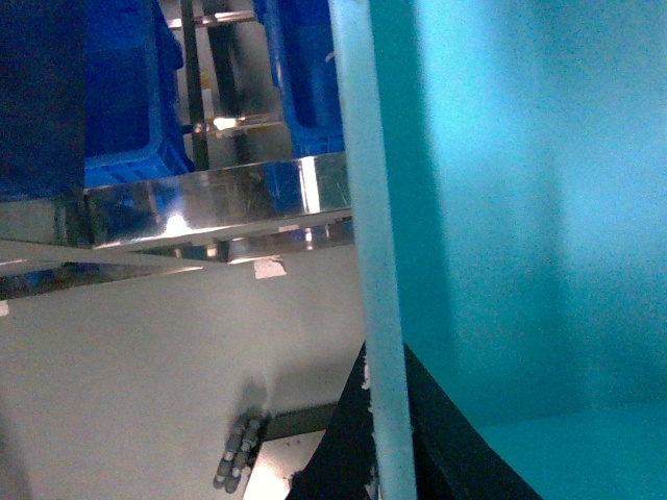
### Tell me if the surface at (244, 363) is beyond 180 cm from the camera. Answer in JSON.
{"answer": false}

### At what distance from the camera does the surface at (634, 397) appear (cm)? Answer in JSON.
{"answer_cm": 16.3}

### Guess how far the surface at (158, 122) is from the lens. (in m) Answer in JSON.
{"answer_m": 0.537}

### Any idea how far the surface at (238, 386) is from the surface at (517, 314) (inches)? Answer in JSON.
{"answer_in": 32.9}

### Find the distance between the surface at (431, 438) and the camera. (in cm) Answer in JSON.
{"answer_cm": 6.9}

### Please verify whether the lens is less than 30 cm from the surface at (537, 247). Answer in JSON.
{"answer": true}

